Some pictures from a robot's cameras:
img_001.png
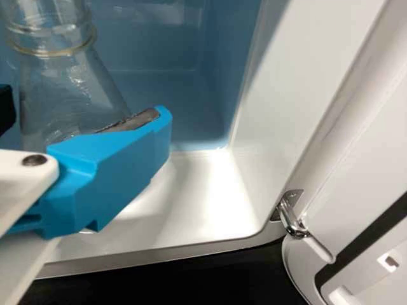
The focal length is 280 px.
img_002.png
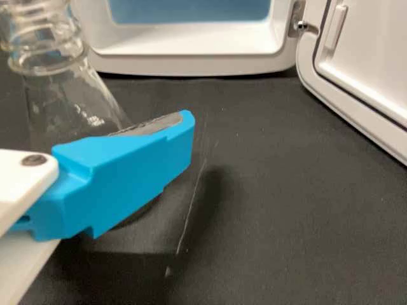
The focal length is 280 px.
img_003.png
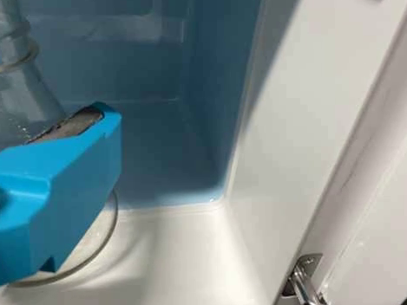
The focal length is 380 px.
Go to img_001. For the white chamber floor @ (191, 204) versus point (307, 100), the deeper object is the white chamber floor @ (191, 204).
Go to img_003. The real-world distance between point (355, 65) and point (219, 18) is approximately 0.137 m.
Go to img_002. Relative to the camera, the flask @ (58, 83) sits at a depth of 0.128 m.
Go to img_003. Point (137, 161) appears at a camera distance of 0.268 m.
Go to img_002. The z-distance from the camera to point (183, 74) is 0.324 m.
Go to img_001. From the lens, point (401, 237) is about 0.118 m away.
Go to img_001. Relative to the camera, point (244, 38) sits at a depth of 0.195 m.
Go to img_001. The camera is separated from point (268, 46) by 0.163 m.
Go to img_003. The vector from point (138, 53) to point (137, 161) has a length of 0.094 m.
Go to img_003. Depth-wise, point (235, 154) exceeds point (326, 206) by 0.083 m.
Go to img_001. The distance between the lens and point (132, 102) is 0.277 m.
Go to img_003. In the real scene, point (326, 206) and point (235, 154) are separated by 0.090 m, point to point.
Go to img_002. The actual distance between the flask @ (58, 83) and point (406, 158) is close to 0.239 m.
